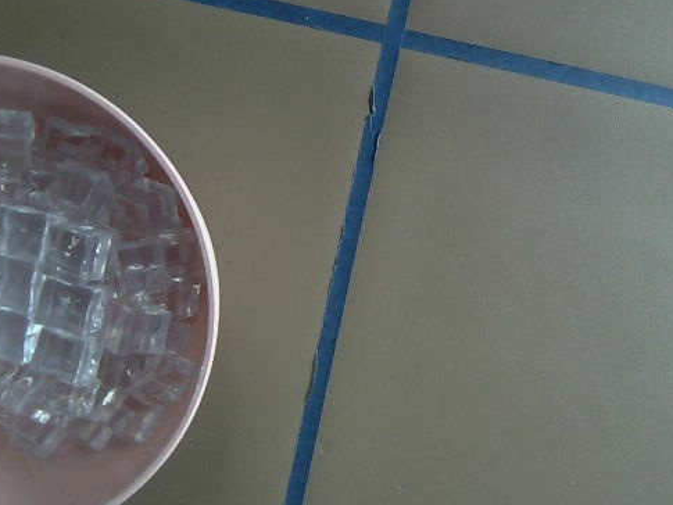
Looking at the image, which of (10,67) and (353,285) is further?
(353,285)

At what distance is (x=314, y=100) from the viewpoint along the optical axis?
0.351 metres

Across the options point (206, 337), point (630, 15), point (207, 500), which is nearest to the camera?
point (206, 337)

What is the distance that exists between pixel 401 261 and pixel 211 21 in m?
0.166

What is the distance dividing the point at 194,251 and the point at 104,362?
0.069 metres

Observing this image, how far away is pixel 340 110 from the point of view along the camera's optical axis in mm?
351

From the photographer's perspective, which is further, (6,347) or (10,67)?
(6,347)

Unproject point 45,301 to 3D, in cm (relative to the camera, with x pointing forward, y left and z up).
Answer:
(30.8, 13.5, -2.3)

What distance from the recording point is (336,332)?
1.177 feet

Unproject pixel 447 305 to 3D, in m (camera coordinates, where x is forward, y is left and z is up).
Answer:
(0.355, -0.062, -0.030)

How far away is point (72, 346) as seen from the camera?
0.311 meters

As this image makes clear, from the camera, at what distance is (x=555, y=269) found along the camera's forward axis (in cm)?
35.1

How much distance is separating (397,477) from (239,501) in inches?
3.55

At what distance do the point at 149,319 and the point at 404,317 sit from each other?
135 millimetres

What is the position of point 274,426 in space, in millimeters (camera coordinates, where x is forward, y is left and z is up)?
(364, 35, -98)

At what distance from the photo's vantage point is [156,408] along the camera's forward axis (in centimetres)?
31.3

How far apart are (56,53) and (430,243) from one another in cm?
22.7

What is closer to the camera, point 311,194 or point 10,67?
point 10,67

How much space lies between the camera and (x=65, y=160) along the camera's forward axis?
0.309 metres

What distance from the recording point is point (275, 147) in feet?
1.160

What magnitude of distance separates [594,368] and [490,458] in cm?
7.8

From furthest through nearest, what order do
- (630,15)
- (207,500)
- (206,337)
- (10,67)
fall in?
(207,500), (630,15), (206,337), (10,67)

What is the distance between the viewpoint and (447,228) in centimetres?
35.2
